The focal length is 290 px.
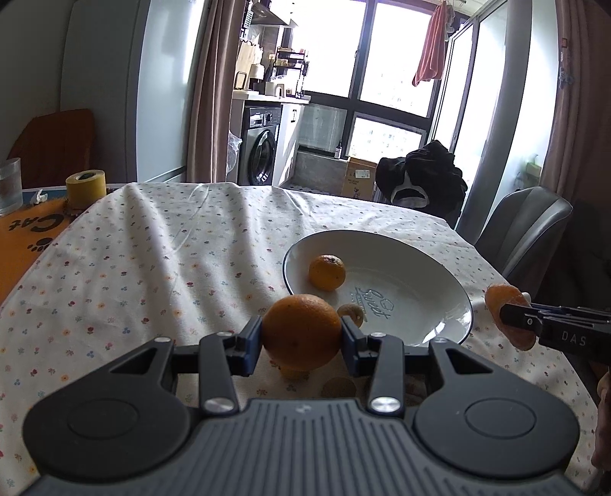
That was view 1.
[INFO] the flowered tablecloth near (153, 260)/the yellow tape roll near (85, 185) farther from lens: The yellow tape roll.
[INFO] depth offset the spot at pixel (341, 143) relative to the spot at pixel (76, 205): 241.6 centimetres.
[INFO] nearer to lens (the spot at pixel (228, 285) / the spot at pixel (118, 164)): The spot at pixel (228, 285).
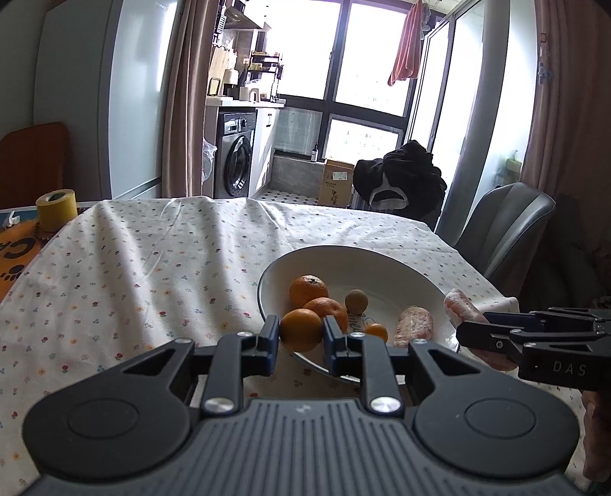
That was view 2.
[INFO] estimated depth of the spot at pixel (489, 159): 109.7 centimetres.
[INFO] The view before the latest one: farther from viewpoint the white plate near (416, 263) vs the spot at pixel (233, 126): The spot at pixel (233, 126).
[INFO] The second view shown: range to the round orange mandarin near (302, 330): 13.2 centimetres.
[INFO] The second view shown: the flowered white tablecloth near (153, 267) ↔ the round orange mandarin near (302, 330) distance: 26.0 centimetres.
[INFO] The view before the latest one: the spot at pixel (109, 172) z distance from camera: 85.2 centimetres.
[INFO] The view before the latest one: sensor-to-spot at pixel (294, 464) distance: 4.2 centimetres.
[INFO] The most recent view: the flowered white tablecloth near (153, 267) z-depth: 31.6 centimetres.
